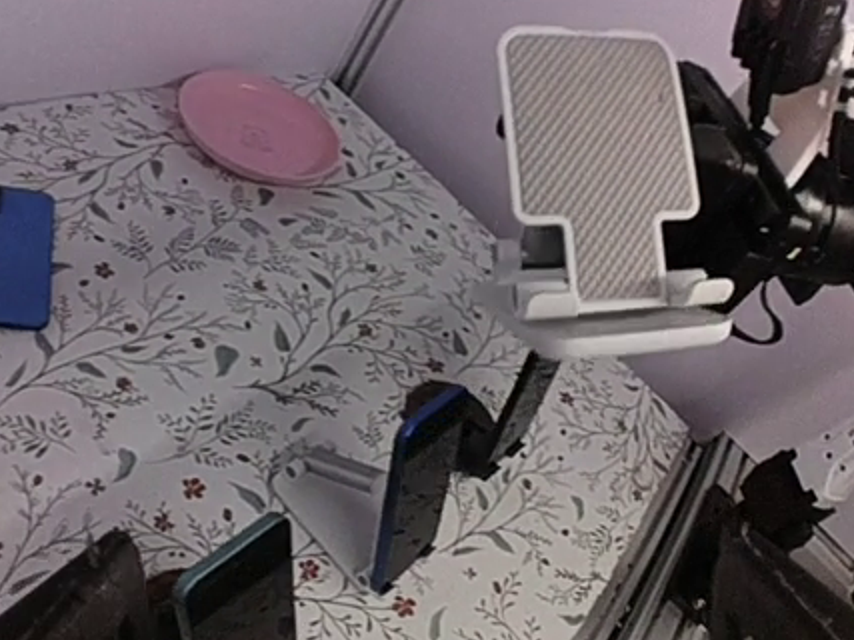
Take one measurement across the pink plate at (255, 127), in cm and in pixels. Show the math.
Actual span ≈ 19.6 cm
Edges: (180, 89), (334, 166)
Span in the image = √((334 − 180)² + (166 − 89)²) = 172 px
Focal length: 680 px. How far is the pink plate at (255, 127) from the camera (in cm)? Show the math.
Distance from the camera = focal length × actual span / span in the image = 680 × 19.6 / 172 = 77.5 cm
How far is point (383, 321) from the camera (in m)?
0.652
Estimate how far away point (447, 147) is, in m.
0.947
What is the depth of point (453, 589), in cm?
46.3
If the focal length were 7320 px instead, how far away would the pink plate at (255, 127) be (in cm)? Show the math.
Distance from the camera = focal length × actual span / span in the image = 7320 × 19.6 / 172 = 834.1 cm
